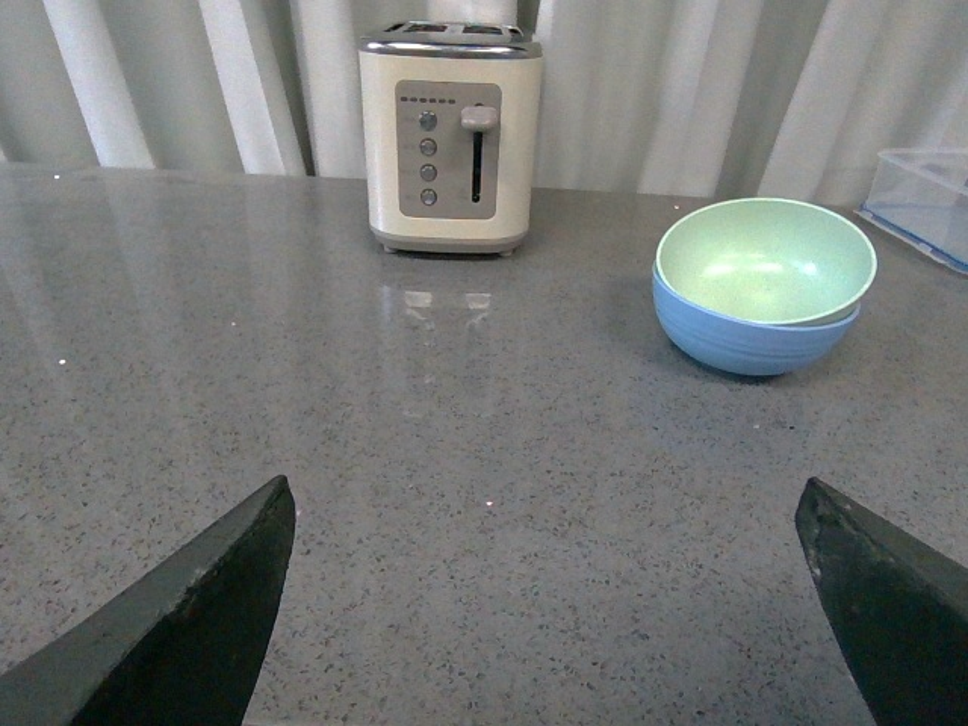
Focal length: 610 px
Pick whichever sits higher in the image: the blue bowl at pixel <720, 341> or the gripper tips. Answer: the blue bowl at pixel <720, 341>
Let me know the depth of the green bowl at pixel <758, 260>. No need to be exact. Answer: 45 cm
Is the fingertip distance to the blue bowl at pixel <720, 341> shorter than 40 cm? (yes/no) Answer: yes
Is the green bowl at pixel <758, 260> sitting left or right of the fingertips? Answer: right
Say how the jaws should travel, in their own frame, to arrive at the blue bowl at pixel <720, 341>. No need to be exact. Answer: right: 14 cm / down: 10 cm / forward: 25 cm
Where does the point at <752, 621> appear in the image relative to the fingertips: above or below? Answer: below
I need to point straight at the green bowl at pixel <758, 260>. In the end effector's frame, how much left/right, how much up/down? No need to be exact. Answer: right: 20 cm / down: 8 cm
